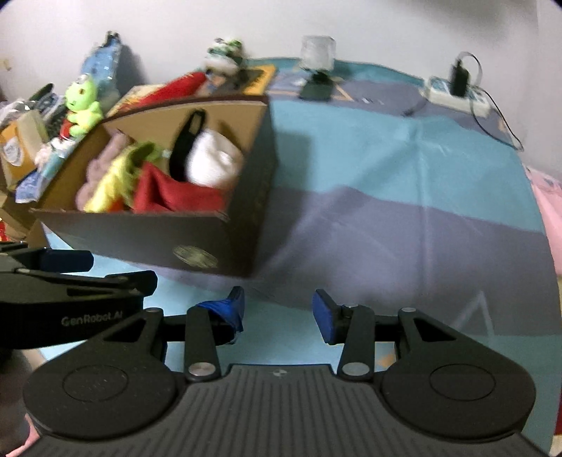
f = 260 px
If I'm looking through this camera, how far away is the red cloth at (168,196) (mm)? It's about 252mm away.
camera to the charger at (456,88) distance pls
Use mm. Somewhere near 416mm.
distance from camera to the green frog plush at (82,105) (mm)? Around 524mm.
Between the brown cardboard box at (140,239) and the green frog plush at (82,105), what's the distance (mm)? I'd say 625mm.
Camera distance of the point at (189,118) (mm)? I'd say 313mm.
